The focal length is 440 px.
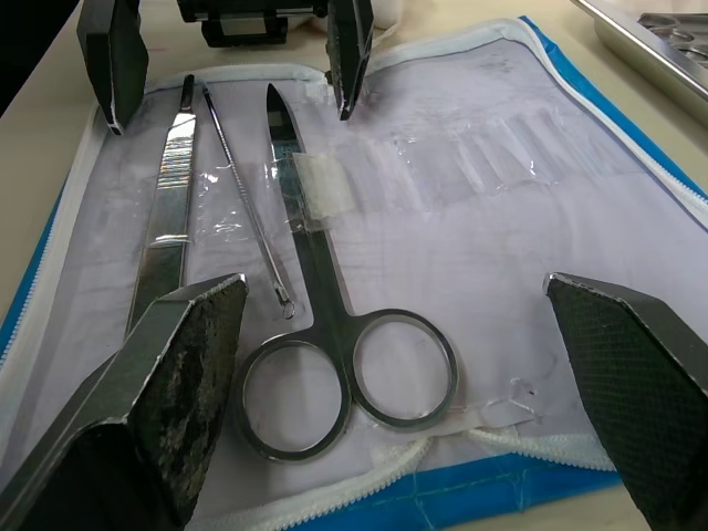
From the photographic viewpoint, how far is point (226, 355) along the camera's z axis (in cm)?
8.4

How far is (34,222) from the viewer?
0.12 m

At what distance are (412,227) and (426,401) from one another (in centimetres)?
4.8

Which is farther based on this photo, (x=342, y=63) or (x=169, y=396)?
(x=342, y=63)

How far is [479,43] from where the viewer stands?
0.18m

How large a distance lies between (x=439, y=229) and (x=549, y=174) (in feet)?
0.14

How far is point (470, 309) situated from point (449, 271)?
0.01 meters

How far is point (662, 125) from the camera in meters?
0.15

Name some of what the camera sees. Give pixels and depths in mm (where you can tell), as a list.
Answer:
- pack (487,210): 122 mm
- tray (652,32)

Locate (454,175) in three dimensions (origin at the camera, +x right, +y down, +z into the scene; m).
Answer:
(0.031, -0.026, 0.132)

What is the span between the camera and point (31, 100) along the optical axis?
6.38 inches

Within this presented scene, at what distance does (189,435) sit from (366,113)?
0.12m

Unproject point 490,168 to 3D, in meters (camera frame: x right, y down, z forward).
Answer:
(0.043, -0.029, 0.134)

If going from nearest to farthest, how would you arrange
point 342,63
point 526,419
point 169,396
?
1. point 169,396
2. point 526,419
3. point 342,63

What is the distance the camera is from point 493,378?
93 mm

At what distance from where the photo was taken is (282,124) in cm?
14.9

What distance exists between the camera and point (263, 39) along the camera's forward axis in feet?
0.62

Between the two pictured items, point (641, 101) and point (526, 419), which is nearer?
point (526, 419)
